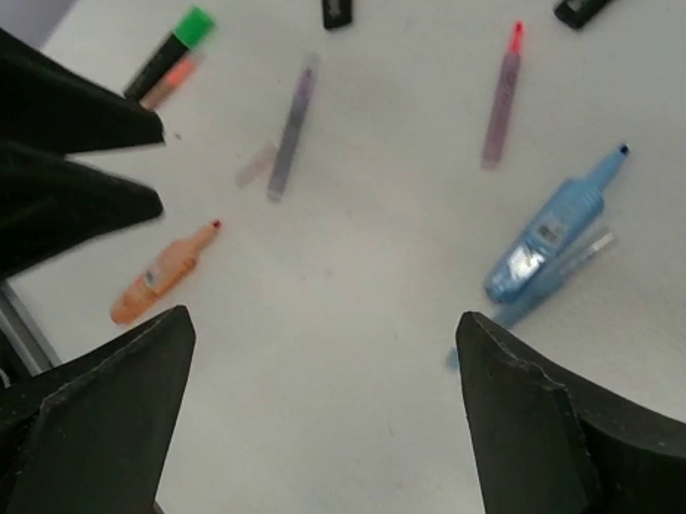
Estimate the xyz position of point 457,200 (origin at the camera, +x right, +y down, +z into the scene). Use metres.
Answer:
(0.075, -0.037, 0.377)

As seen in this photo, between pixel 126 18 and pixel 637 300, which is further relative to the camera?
pixel 126 18

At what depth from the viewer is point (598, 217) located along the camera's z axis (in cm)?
33.6

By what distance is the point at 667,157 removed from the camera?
0.330 meters

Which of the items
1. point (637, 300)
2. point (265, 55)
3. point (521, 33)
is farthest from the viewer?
point (265, 55)

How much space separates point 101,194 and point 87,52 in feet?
1.472

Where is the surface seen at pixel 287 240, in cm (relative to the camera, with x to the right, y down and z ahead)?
(-4.0, -1.2, 42.4)

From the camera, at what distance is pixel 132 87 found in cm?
52.2

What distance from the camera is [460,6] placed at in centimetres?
41.6

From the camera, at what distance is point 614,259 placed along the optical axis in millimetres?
327

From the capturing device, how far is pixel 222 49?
506mm

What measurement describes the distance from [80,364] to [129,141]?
16.4 centimetres

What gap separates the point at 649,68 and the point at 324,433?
30.3 centimetres

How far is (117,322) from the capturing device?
0.471 m

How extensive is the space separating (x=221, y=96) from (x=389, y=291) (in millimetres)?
236

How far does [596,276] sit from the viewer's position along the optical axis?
328mm

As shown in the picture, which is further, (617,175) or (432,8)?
(432,8)
